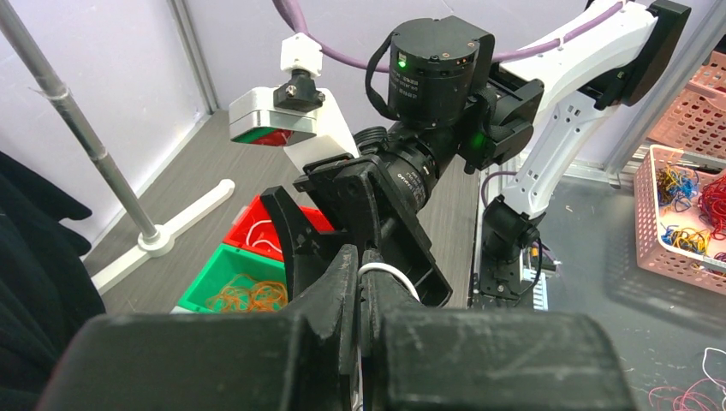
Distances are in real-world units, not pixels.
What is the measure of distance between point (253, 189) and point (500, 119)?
0.62m

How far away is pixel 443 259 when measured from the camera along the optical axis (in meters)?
0.70

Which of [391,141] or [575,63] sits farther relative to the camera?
[575,63]

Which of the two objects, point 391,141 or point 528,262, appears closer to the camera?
point 391,141

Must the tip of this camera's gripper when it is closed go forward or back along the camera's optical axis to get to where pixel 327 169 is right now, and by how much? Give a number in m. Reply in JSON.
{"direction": "forward", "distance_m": 0.065}

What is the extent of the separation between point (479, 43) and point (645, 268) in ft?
2.19

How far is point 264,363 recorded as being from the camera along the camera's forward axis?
3.2 centimetres

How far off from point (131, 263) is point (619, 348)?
0.85 m

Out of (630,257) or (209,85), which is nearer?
(630,257)

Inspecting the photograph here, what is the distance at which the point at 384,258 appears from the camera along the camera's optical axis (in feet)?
0.69

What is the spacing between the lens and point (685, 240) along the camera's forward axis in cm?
65.6

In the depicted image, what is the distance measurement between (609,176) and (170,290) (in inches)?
37.38

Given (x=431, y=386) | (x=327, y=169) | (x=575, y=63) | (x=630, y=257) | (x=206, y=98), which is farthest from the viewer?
(x=206, y=98)

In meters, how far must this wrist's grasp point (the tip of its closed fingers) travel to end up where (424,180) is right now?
0.12

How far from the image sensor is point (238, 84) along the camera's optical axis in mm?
949

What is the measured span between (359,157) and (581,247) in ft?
2.21

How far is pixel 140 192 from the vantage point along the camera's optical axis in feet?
2.63

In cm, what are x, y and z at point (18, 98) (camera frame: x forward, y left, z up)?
(55.4, 52.1, 16.5)

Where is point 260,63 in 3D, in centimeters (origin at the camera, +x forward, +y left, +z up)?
(88.7, 24.5, 34.7)

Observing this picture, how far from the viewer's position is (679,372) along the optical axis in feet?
1.86

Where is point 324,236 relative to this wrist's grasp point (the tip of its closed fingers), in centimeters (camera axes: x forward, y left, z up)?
(12.0, 2.6, -0.3)

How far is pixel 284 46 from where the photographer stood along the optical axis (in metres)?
0.20

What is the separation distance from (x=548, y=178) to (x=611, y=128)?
0.40 meters

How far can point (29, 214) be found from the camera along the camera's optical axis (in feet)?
1.60

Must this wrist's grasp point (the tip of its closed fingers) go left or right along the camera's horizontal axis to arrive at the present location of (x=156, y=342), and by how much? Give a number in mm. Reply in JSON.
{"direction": "left", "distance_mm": 16}

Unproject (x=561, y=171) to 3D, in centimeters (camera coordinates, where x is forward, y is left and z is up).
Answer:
(52.5, -28.3, 5.2)

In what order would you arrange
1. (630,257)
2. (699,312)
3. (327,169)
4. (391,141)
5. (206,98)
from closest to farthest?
1. (327,169)
2. (391,141)
3. (699,312)
4. (630,257)
5. (206,98)
